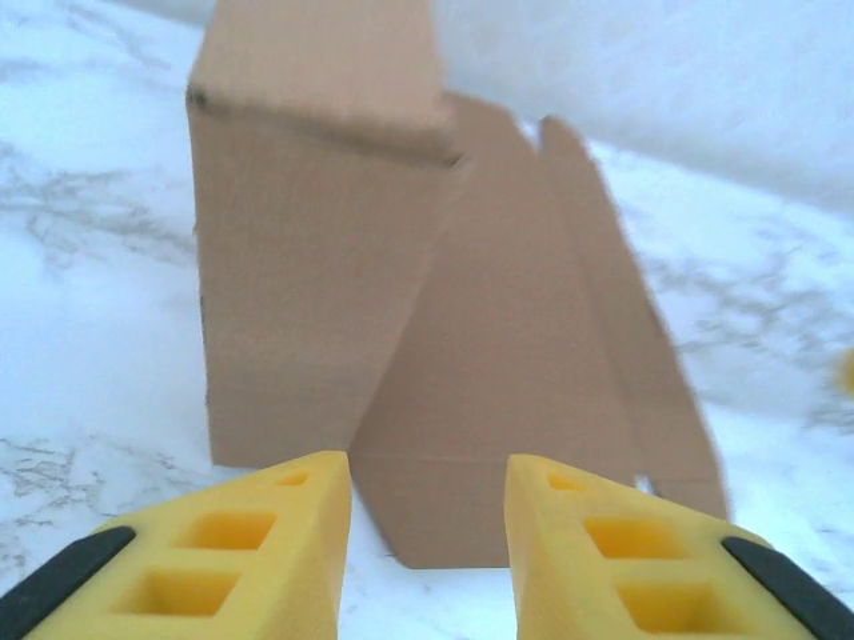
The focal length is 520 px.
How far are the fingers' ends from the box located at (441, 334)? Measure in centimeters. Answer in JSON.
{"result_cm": 19.1}

